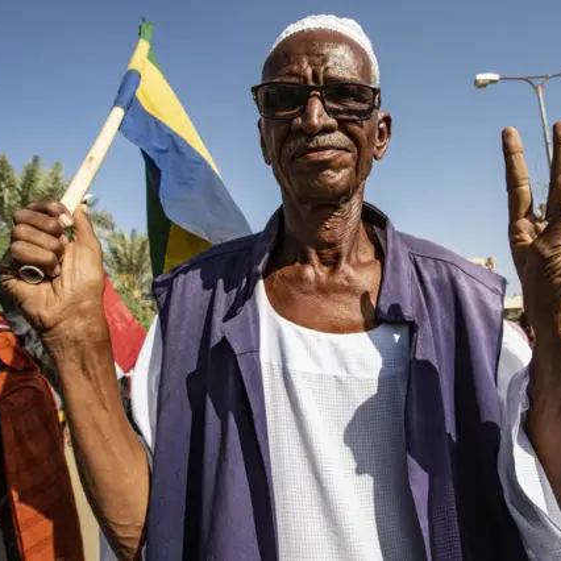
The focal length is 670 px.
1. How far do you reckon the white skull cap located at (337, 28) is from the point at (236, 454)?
Measured point to point, the white skull cap located at (337, 28) and the point at (236, 454) are 50.2 centimeters apart.
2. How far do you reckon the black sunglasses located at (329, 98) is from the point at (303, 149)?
Measured point to point, the black sunglasses located at (329, 98) and the point at (303, 149) are 6.8 centimeters apart.
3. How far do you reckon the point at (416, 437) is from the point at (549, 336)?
Measured point to point, the point at (416, 437) and the point at (549, 336) are 16.3 centimeters apart.
